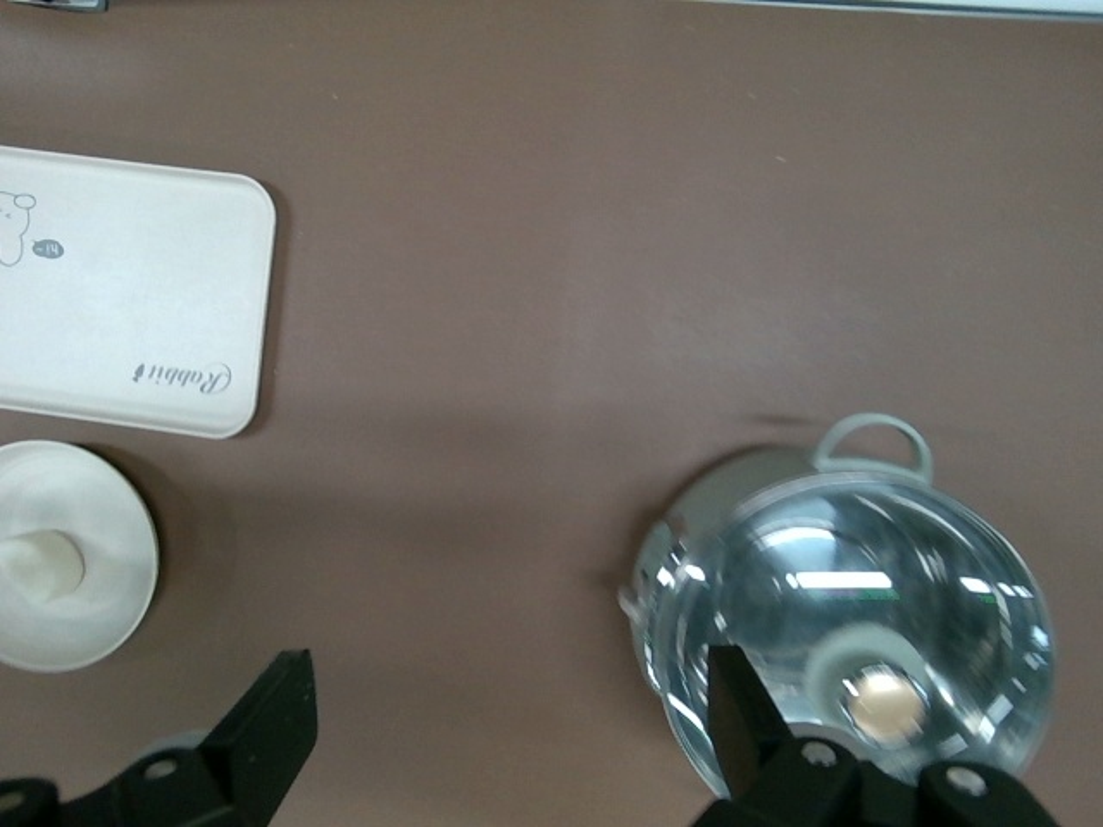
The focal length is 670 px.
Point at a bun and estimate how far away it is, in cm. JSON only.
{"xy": [43, 565], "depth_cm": 55.3}
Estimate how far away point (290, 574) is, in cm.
57.6
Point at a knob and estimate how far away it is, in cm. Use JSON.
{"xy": [883, 696], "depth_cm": 36.5}
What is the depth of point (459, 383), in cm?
55.5
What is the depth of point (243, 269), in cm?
55.7
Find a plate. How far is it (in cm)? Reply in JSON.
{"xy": [95, 517], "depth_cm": 57.3}
